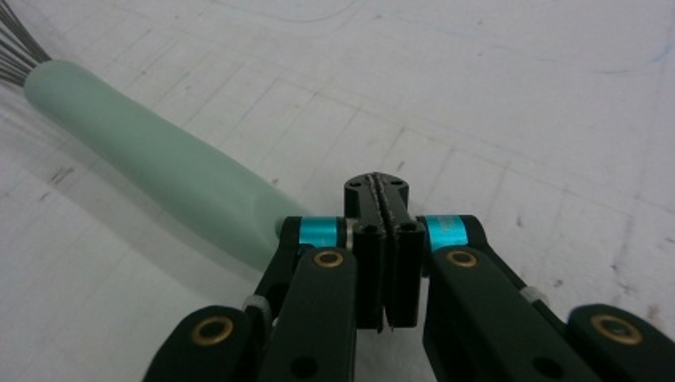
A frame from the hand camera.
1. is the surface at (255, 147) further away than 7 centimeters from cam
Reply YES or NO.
YES
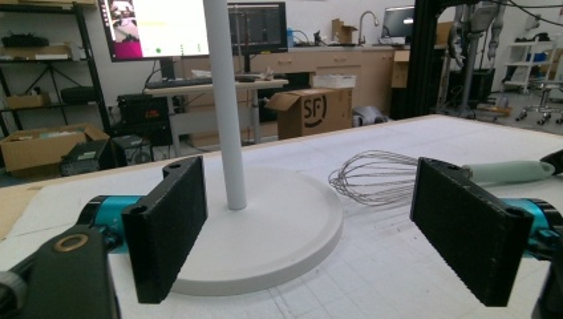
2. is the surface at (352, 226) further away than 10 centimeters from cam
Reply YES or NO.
YES
